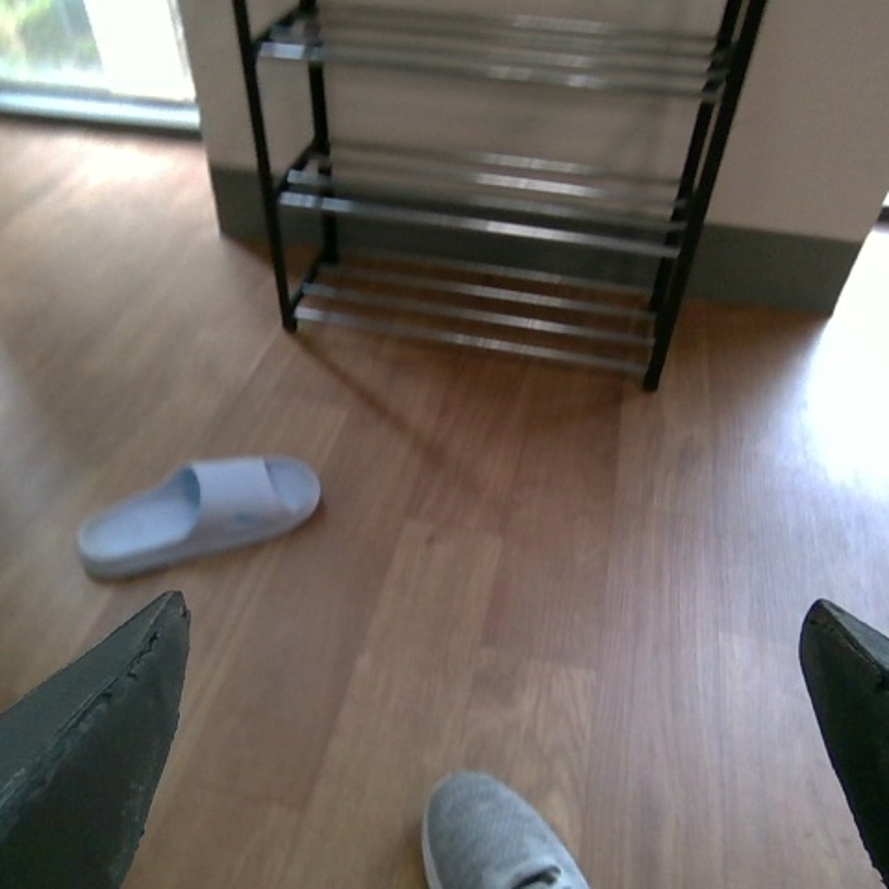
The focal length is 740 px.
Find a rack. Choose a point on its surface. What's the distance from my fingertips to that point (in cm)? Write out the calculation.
Where the fingertips would meet: pixel (494, 619), depth ~ 10.0 cm
Rack: pixel (432, 295), depth ~ 104.6 cm
Ahead = object depth - fingertip depth = 104.6 - 10.0 = 94.6 cm
Right of the fingertips ~ -1.3 cm
Down from the fingertips ~ -24.6 cm
Straight-line distance = sqrt(ahead**2 + right**2 + down**2) = sqrt(94.6**2 + (-1.3)**2 + (-24.6)**2) = 97.8 cm
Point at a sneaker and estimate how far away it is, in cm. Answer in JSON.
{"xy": [486, 841], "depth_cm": 49.6}
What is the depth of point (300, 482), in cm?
76.9
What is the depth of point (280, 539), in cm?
73.8
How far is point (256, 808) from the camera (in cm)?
56.6
